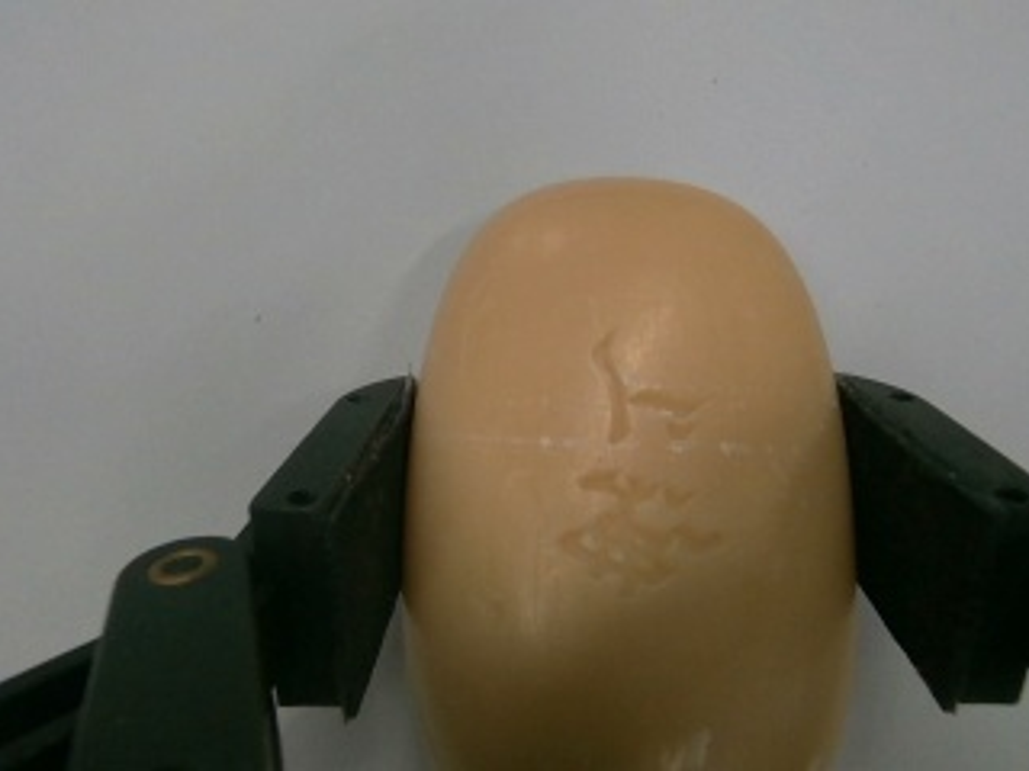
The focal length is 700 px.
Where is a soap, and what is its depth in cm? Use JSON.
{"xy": [628, 538], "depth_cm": 7.2}
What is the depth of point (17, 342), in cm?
11.3
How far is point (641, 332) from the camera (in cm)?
7.9
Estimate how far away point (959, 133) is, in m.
0.13
